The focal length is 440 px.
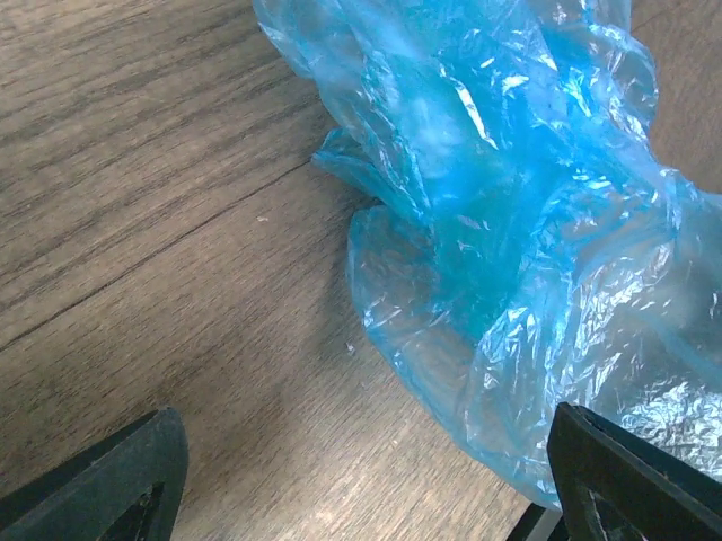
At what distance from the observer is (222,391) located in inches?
6.11

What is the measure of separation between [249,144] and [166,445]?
128mm

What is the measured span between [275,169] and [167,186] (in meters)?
0.042

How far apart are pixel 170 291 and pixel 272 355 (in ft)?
0.141

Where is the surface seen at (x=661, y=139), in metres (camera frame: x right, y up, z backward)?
(0.192, 0.088, -0.283)

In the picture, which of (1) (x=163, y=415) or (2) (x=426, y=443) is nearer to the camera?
(1) (x=163, y=415)

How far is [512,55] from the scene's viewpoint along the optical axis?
0.461 ft

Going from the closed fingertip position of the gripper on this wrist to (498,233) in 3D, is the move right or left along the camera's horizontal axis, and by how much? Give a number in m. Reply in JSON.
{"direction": "right", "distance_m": 0.043}

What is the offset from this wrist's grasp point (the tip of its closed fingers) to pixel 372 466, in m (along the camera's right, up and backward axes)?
(0.002, -0.039, -0.074)

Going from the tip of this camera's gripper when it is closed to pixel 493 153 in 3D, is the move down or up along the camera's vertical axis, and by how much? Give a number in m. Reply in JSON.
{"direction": "up", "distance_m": 0.074}

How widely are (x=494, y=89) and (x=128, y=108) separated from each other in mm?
133

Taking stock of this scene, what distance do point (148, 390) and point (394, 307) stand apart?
0.314 ft

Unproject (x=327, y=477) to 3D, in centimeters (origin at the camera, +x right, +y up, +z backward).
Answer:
(-1.4, -7.5, -16.2)

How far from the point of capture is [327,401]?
0.551 ft

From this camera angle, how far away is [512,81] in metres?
0.140

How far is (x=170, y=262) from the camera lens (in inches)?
6.24

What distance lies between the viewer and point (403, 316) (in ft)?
0.603

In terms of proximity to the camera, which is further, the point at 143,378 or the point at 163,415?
the point at 143,378

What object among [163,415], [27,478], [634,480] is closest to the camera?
[634,480]

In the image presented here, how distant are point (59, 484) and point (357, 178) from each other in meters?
0.144

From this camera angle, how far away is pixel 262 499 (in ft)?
0.499

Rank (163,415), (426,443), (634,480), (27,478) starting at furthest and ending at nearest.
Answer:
(426,443)
(27,478)
(163,415)
(634,480)

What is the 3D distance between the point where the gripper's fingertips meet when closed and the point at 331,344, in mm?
80

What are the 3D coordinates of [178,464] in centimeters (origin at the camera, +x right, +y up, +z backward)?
(-4.0, -4.0, -9.3)

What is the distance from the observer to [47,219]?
0.147 meters

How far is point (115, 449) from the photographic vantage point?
7.2cm

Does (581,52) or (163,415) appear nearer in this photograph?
(163,415)
